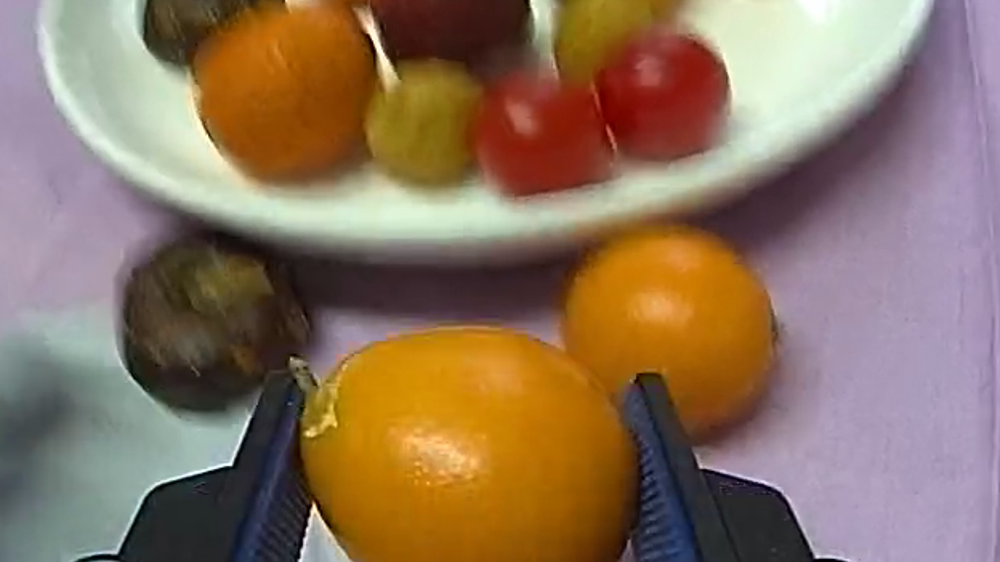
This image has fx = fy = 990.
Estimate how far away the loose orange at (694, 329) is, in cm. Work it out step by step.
Real span ≈ 4.0 cm
Endpoints: (575, 273), (775, 368)
Span in pixels = √((775 − 575)² + (368 − 273)²) = 221 px
Depth = focal length × real span / span in pixels = 990 × 4.0 / 221 = 17.9 cm
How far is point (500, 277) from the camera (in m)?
0.216
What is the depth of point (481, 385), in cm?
10.4
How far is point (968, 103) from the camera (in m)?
0.226
